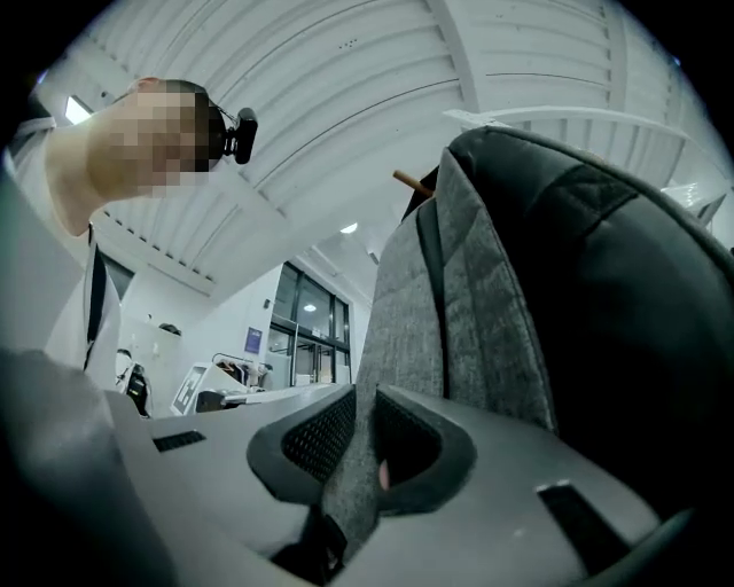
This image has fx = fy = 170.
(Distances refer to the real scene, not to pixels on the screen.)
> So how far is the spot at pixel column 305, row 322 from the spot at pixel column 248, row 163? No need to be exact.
3.8 meters
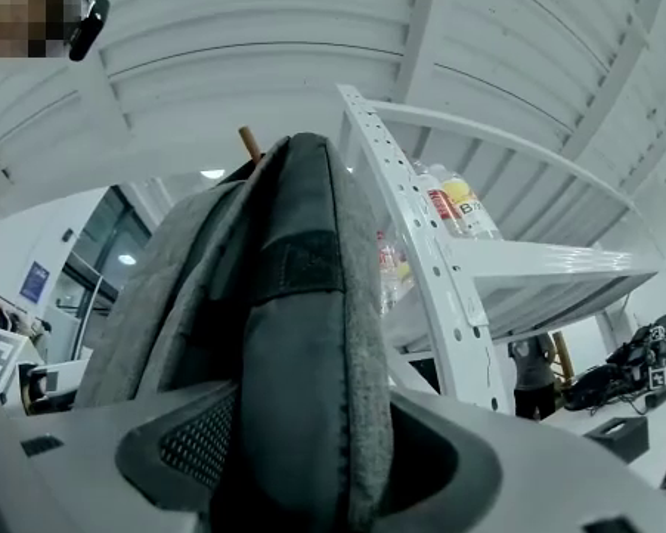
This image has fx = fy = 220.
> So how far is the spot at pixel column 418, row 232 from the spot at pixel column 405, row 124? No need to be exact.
0.4 meters
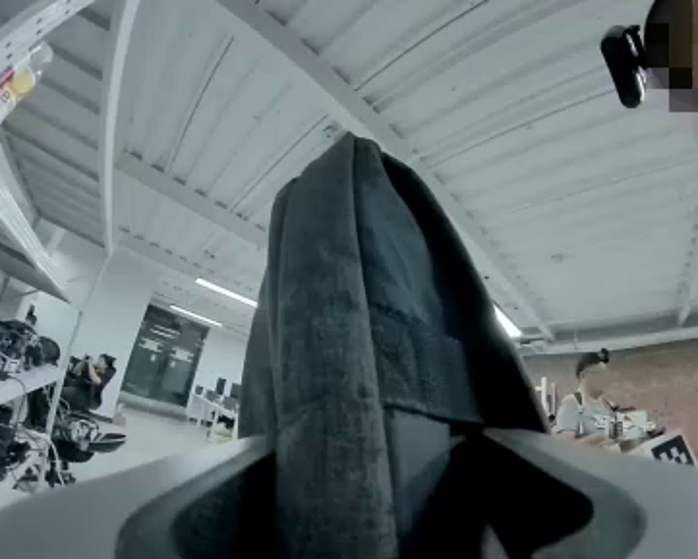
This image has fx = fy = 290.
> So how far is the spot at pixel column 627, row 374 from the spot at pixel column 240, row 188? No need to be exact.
5.7 meters
